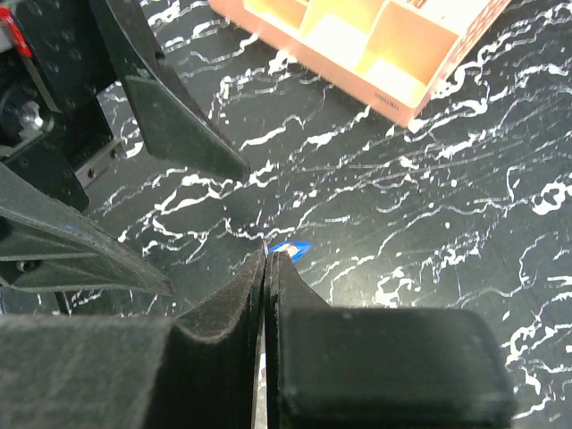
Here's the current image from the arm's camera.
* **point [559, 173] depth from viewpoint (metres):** 0.373
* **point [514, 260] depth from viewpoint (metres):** 0.354
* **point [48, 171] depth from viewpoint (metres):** 0.175
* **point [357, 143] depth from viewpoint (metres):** 0.409
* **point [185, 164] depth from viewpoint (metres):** 0.226
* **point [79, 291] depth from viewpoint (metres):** 0.397
